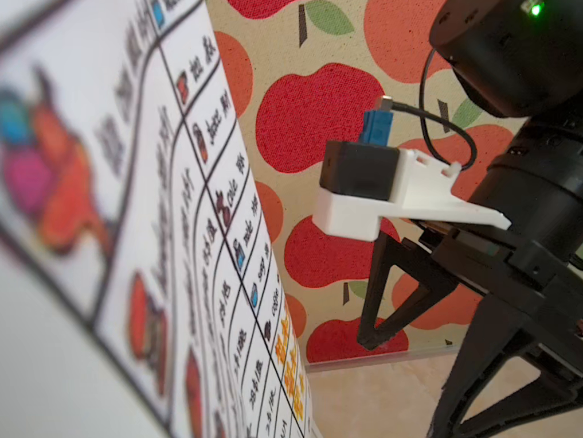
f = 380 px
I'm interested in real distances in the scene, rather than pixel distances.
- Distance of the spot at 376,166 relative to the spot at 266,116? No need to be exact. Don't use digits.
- Four hundred nine millimetres
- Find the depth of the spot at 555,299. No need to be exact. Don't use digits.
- One hundred seventy-five millimetres
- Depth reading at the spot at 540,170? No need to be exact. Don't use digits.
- One hundred ninety-nine millimetres
